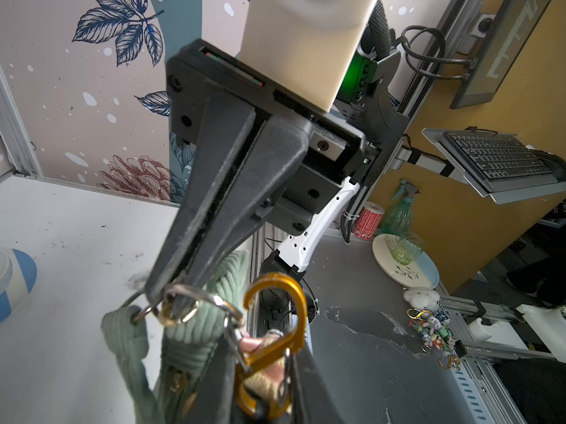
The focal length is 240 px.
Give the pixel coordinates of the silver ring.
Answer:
(218,300)

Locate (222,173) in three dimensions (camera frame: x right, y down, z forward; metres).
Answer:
(-0.025, -0.015, 0.093)

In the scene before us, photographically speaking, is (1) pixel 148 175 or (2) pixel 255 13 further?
(1) pixel 148 175

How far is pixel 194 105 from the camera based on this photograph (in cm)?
11.8

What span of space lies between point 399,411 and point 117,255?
0.68 m

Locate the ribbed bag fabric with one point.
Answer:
(194, 341)

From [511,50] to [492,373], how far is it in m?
0.68

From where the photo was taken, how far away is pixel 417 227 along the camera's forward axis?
3.188 feet

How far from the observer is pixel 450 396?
541 mm

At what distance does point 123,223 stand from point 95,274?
0.506 feet

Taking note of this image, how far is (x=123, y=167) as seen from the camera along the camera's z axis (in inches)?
27.68

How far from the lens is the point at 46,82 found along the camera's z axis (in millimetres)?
548

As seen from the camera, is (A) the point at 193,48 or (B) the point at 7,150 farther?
(B) the point at 7,150

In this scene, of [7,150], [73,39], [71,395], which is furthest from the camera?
[7,150]

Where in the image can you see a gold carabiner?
(275,318)

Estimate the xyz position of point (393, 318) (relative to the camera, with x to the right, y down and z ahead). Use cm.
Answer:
(27.8, 25.4, 64.0)

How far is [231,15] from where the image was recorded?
496 millimetres

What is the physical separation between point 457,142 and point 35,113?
1043 millimetres

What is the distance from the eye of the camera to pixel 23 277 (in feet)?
1.46

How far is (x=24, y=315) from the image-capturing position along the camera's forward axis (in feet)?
1.34
